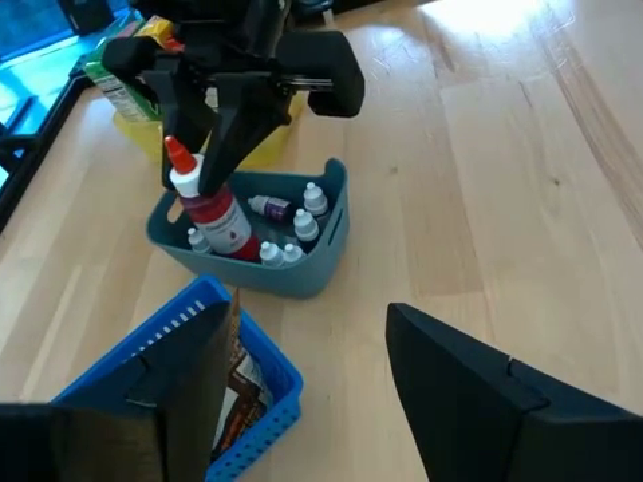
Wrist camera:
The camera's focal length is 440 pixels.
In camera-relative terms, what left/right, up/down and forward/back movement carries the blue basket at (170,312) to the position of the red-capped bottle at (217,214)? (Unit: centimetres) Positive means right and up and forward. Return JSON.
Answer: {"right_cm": 3.2, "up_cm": 6.8, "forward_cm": 0.1}
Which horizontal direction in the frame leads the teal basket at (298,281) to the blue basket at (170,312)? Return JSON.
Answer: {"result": "left"}
